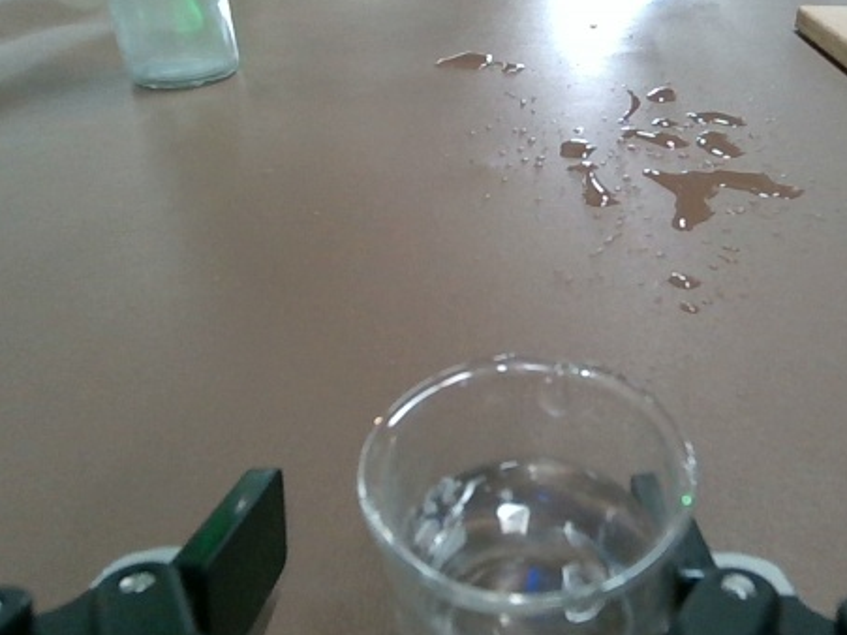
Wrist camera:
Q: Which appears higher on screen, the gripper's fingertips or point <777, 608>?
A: the gripper's fingertips
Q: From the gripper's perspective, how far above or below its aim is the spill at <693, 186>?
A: up: 6.1 cm
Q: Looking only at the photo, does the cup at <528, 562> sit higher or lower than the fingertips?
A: lower
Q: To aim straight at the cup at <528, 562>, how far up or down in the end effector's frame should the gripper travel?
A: down: 0.4 cm
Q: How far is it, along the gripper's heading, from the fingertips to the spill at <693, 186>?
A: 16.8 cm
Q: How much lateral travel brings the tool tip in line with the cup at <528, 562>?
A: right: 1.4 cm
